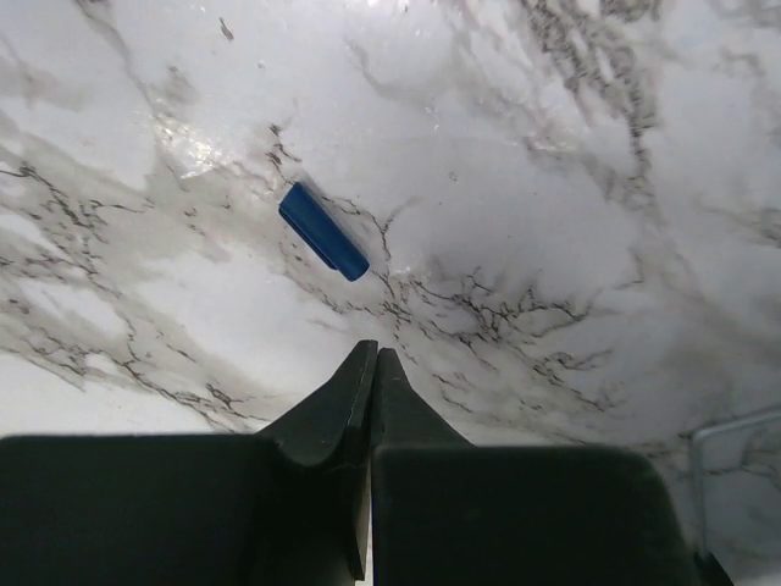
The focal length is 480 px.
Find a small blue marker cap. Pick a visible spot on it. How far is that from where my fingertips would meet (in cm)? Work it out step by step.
Where the fingertips would meet: pixel (373, 359), depth ~ 14.9 cm
Small blue marker cap: pixel (302, 213), depth ~ 17.5 cm
Ahead = object depth - fingertip depth = 17.5 - 14.9 = 2.6 cm
Right of the fingertips ~ -2.7 cm
Down from the fingertips ~ -5.0 cm
Distance = sqrt(ahead**2 + right**2 + down**2) = sqrt(2.6**2 + (-2.7)**2 + (-5.0)**2) = 6.2 cm
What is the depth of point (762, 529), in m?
0.278
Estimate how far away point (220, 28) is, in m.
0.154
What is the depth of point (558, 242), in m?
0.192
